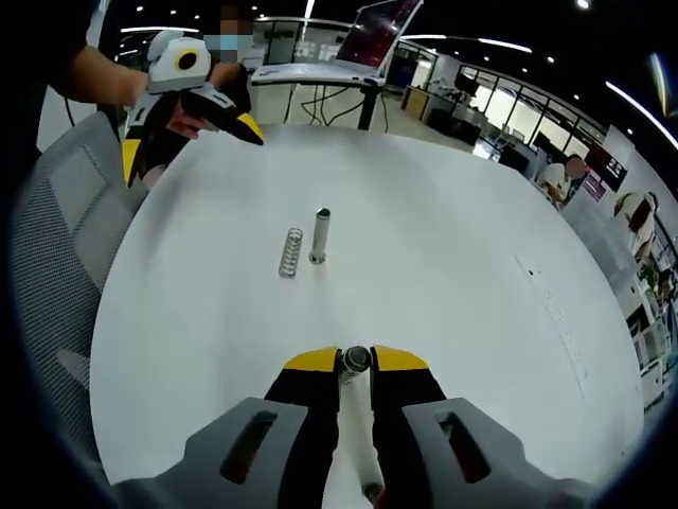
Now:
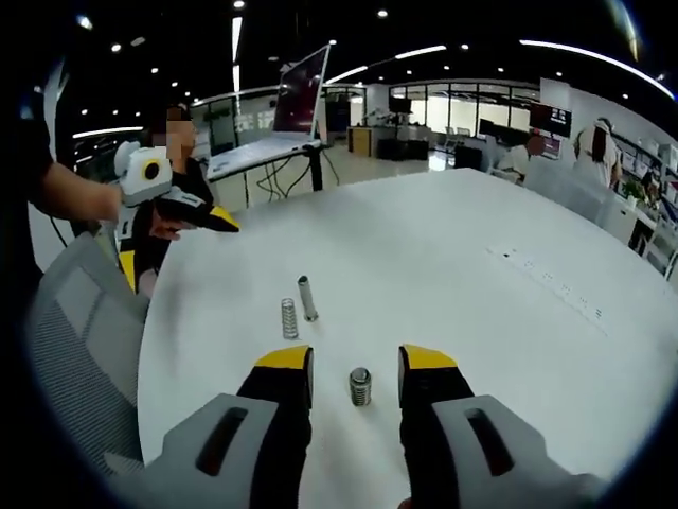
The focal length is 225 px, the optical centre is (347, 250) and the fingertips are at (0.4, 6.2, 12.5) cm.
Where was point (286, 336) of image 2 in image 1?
[282, 273]
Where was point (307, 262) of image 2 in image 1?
[332, 196]
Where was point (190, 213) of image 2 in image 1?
[215, 113]
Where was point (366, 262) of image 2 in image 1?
[395, 219]
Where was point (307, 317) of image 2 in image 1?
[312, 257]
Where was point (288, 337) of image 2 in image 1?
[284, 275]
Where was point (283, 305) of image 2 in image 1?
[289, 235]
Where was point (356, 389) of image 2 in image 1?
[349, 373]
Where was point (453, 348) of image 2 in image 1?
[441, 345]
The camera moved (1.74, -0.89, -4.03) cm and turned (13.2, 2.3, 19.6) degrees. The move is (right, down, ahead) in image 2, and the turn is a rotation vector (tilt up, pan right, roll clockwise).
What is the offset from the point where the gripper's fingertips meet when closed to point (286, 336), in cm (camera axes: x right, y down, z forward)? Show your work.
Same point in image 1: (282, 273)
Lens distortion: too large to triangulate
Depth ≈ 22.9 cm
Right of the camera ≈ -6.7 cm
Down from the camera ≈ 9.5 cm
Offset = (right, down, depth) - fingertips = (-6.7, 9.5, 22.9) - (0.4, 6.2, 12.5) = (-7.1, 3.3, 10.4) cm
Would the fingertips close on that exact spot? no
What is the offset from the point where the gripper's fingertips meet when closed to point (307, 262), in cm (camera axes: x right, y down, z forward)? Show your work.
Same point in image 1: (332, 196)
Lens distortion: small
Without the rotation = (332, 196) rotated by (-13.2, -2.3, -19.6) degrees = (315, 257)
Parallax in x = 315 - 307 = 8 px, too small to triangulate
Depth ≈ 34.8 cm
Right of the camera = (x - centre x) × depth / focal length = (307 - 347) × 34.8 / 225 = -6.2 cm
Down from the camera = (y - centre y) × depth / focal length = (262 - 250) × 34.8 / 225 = 1.9 cm
Offset = (right, down, depth) - fingertips = (-6.2, 1.9, 34.8) - (0.4, 6.2, 12.5) = (-6.6, -4.3, 22.3) cm
Would the fingertips close on that exact spot? no
